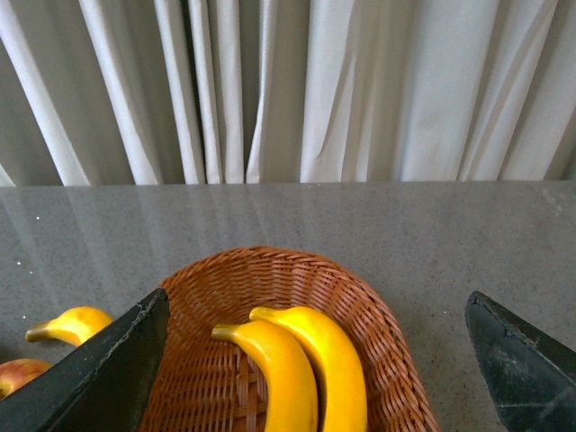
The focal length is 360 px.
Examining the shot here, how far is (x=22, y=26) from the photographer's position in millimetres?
515

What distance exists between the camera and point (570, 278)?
0.441 m

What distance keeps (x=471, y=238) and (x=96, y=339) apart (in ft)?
1.742

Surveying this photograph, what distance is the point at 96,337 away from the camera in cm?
7.5

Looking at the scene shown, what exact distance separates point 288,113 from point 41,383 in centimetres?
57.8

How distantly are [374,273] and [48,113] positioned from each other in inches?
22.81

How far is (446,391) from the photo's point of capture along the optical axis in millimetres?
321

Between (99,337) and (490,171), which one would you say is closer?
(99,337)

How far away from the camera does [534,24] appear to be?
0.481 m

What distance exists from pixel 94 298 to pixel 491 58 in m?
0.633

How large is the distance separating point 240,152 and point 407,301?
1.230 ft

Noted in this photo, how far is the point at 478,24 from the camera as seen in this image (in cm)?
48.2

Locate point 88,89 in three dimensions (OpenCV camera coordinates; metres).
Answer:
(-0.342, -0.224, 0.610)

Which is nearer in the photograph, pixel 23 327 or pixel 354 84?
pixel 23 327

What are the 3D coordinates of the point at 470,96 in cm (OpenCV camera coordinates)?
(28.0, -19.0, 54.6)

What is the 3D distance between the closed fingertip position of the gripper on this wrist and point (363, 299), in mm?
247

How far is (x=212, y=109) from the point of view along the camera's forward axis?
58.5 centimetres

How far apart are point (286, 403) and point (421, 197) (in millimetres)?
456

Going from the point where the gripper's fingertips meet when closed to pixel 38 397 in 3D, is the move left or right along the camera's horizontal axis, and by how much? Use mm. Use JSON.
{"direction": "left", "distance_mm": 50}

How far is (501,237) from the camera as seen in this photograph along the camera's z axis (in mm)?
514

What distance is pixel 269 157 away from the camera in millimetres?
646

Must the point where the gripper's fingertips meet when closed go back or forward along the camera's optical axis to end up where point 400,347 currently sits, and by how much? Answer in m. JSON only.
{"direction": "forward", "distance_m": 0.184}

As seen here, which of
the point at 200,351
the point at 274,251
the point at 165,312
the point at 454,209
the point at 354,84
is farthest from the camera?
the point at 454,209

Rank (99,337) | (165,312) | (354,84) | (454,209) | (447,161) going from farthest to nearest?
(447,161) > (454,209) > (354,84) > (165,312) > (99,337)

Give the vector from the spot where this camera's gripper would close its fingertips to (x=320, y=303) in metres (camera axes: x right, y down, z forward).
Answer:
(0.026, 0.064, 0.271)

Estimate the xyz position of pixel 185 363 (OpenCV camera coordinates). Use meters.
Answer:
(-0.096, 0.134, 0.334)

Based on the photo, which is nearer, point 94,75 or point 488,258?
point 488,258
